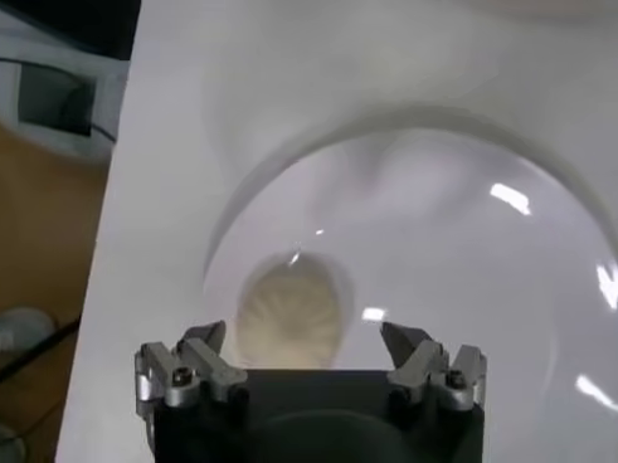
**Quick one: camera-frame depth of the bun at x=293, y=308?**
28.3 cm

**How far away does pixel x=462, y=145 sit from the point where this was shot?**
29.6 cm

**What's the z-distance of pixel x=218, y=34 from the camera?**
32.1 cm

